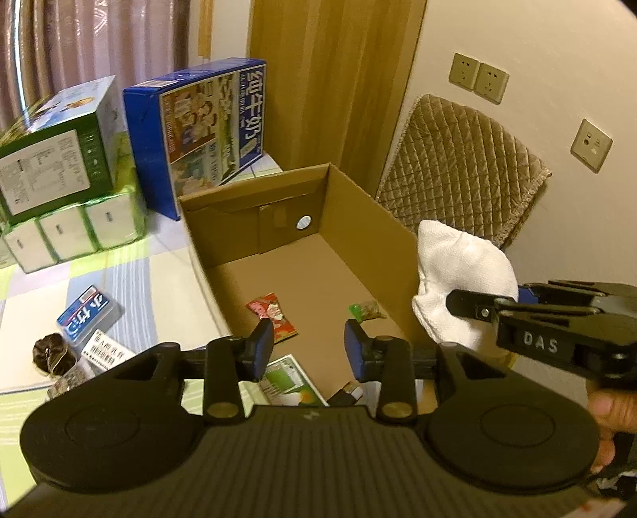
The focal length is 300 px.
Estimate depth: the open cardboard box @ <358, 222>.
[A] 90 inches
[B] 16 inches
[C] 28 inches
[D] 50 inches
[B] 16 inches
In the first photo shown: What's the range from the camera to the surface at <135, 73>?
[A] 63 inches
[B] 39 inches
[B] 39 inches
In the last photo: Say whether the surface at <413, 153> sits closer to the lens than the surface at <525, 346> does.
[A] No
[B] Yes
[A] No
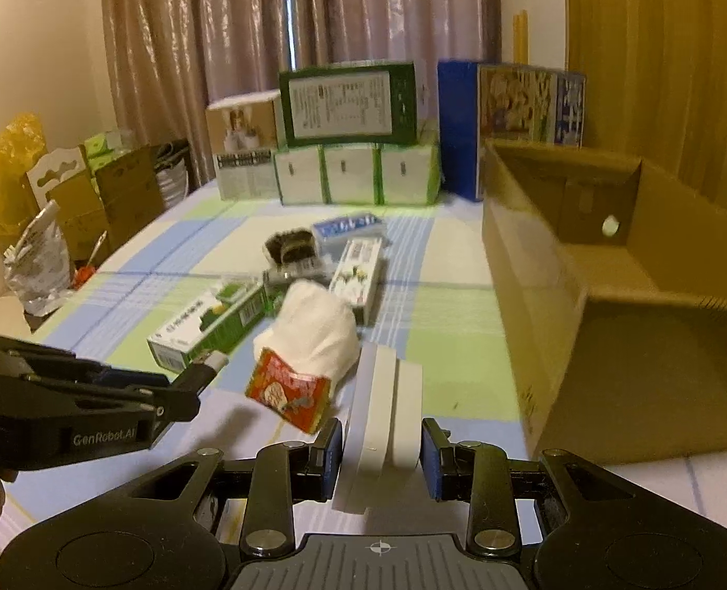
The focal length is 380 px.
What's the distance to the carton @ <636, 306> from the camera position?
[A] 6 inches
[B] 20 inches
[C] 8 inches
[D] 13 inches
[A] 6 inches
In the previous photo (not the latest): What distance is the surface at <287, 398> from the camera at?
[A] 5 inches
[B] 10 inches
[B] 10 inches
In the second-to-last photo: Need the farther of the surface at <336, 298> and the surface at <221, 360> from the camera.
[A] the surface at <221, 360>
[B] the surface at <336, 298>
[B] the surface at <336, 298>
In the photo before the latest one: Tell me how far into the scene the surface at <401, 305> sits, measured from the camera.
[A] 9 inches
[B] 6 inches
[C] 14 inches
[C] 14 inches
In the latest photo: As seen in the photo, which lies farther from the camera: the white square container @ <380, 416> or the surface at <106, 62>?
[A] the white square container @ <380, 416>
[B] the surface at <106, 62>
[B] the surface at <106, 62>
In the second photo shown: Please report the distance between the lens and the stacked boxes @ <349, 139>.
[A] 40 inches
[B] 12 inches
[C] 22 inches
[C] 22 inches
